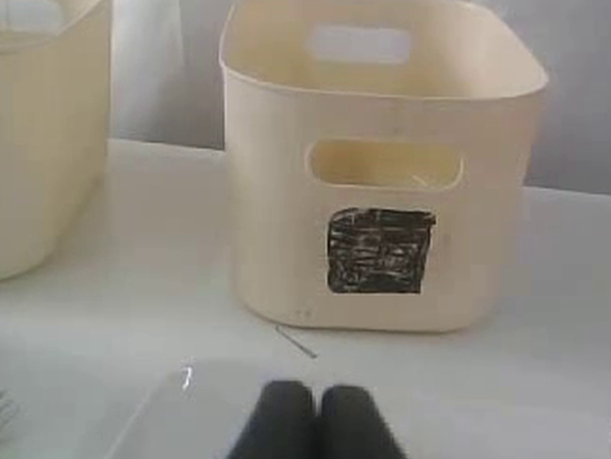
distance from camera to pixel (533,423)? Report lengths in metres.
0.47 metres, roughly.

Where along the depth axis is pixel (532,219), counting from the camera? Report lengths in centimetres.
It's about 69 centimetres away.

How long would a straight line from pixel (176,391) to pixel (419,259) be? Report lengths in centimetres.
About 15 centimetres, straight-line.

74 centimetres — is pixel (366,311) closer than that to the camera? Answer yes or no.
Yes

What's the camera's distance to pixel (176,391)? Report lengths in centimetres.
Estimated at 48 centimetres.

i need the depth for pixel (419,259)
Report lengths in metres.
It's 0.51 metres away.

